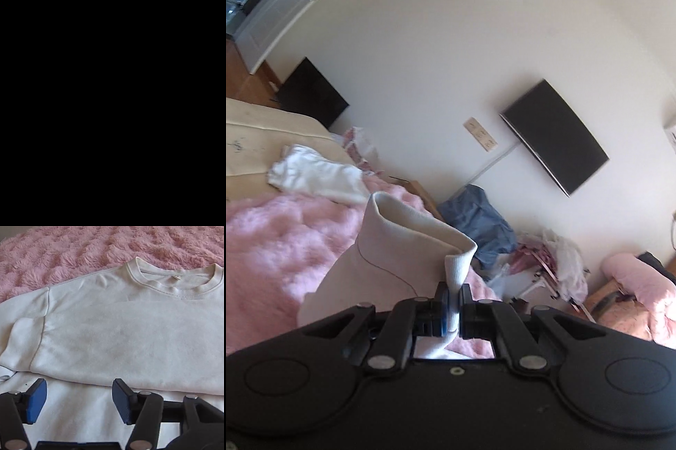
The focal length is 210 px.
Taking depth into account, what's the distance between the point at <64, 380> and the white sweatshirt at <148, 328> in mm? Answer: 128 mm
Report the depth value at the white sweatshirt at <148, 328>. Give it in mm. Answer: 280 mm
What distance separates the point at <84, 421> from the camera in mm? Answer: 197 mm
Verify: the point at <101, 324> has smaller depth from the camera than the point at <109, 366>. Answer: no
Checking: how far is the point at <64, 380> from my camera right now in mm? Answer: 239 mm
